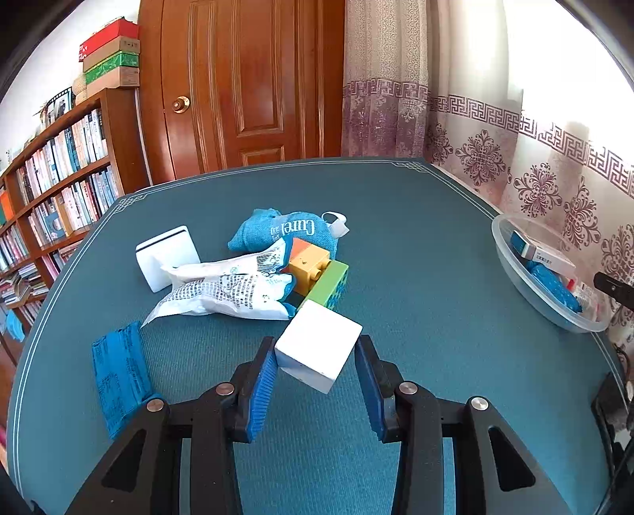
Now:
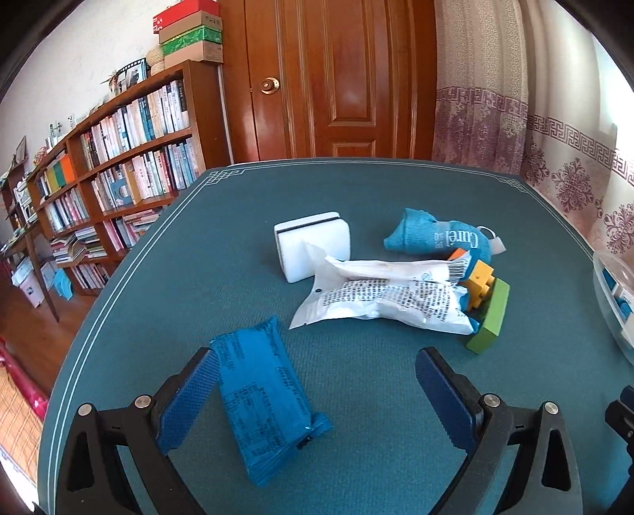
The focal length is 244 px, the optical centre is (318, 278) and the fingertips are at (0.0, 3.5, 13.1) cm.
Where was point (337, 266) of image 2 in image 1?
[172, 273]
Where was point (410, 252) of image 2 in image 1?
[251, 249]
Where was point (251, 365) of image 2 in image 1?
[111, 358]
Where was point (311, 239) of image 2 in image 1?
[156, 253]
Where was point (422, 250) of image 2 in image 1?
[261, 246]
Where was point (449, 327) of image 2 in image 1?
[259, 314]
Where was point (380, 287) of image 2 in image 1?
[199, 285]
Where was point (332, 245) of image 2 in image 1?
[174, 256]
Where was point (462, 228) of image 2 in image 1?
[298, 218]
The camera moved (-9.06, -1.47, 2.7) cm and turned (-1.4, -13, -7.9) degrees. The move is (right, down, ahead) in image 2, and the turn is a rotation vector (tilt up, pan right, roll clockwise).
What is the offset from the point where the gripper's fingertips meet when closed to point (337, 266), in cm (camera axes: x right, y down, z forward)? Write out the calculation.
In image 1: (172, 273)
Lens distortion: too large to triangulate
Depth ≈ 17.1 cm
Right of the camera = (x − centre x) × depth ÷ focal length = (337 − 318) × 17.1 ÷ 244 = 1.3 cm
Down from the camera = (y − centre y) × depth ÷ focal length = (266 − 278) × 17.1 ÷ 244 = -0.8 cm
Offset = (right, down, depth) − fingertips = (1.3, -0.8, 17.1) − (0.0, 3.5, 13.1) = (1.3, -4.3, 4.0) cm
If I closed now, would that point be between the fingertips? no
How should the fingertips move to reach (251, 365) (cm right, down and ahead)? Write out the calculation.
In image 1: (111, 358)
Lens distortion: too large to triangulate
Depth ≈ 13.5 cm
Right of the camera ≈ -4.0 cm
Down from the camera ≈ 5.2 cm
Offset = (right, down, depth) − fingertips = (-4.0, 5.2, 13.5) − (0.0, 3.5, 13.1) = (-4.0, 1.7, 0.4) cm
If I closed now, would that point be between the fingertips? maybe
